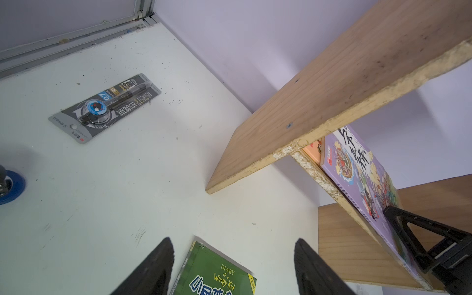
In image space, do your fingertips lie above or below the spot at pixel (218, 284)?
above
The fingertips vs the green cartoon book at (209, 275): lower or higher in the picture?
higher
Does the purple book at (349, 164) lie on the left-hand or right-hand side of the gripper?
right
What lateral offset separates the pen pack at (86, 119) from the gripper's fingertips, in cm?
23.8 left
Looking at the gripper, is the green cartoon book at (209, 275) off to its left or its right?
left
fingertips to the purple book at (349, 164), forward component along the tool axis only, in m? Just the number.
0.154
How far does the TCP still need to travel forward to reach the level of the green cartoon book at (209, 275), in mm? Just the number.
96
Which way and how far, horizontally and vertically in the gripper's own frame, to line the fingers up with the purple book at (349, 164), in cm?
17.7 right and 4.3 down
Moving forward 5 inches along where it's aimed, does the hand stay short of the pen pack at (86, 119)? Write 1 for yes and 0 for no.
1
